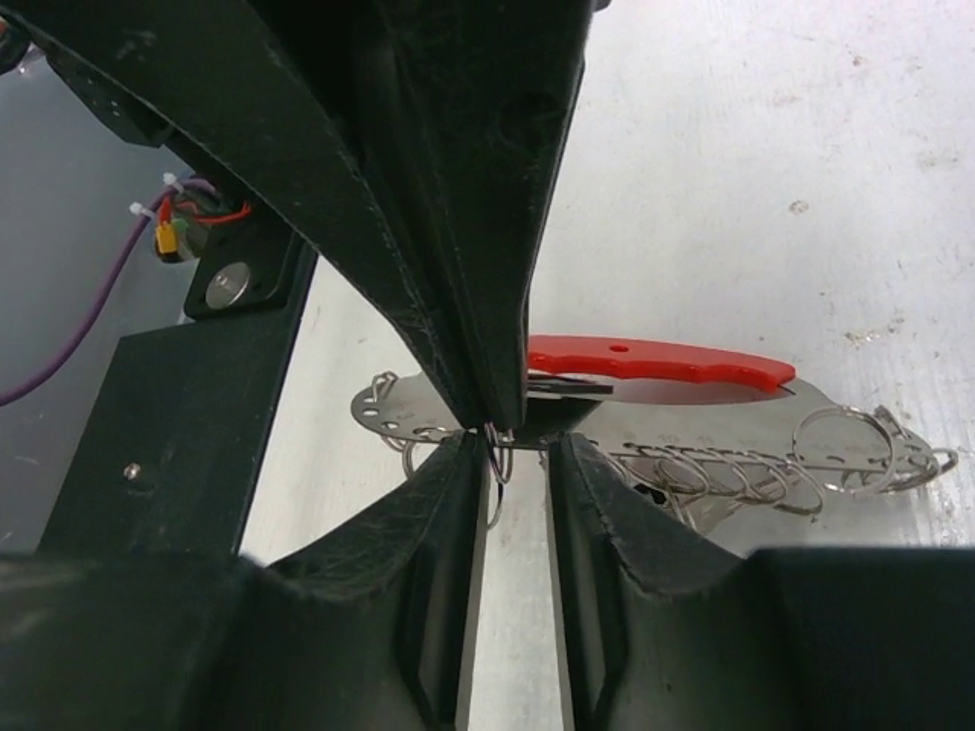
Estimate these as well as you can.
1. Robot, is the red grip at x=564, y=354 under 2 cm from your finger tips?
no
